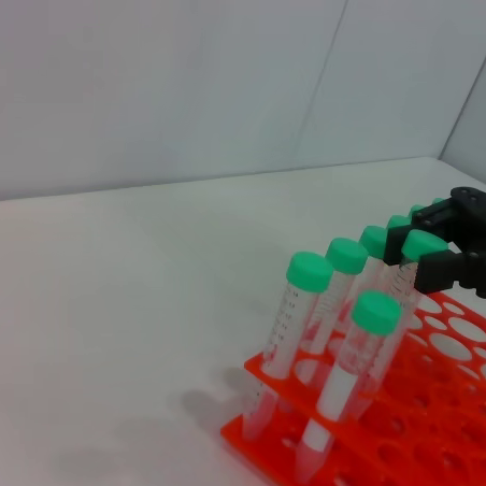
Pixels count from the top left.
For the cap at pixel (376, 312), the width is 0.02 metres.
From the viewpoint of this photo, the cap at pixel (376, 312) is 0.29 metres away.
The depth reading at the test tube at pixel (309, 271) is 0.31 metres.
